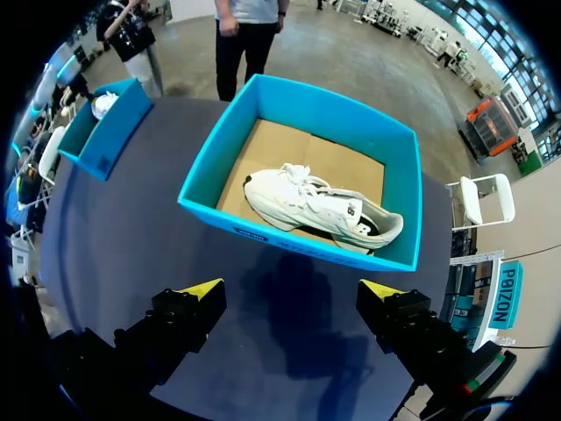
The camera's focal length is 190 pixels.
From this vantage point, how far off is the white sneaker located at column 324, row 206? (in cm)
About 28.7 centimeters from the camera.
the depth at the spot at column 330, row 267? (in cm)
It's roughly 36.1 centimeters from the lens.
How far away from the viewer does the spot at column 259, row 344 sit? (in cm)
The spot at column 259, row 344 sits about 30.4 centimeters away.
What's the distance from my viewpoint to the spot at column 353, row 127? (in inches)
I'd estimate 14.4 inches.
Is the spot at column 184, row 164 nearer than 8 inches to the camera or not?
No
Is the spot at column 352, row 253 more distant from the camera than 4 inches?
Yes
